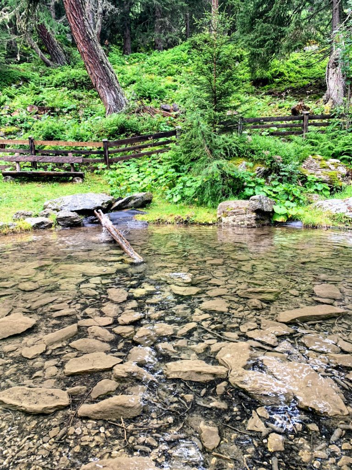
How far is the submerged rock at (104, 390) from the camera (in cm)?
212.7
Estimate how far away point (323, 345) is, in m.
2.594
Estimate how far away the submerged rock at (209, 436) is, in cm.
172.9
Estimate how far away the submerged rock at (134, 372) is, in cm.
228.7
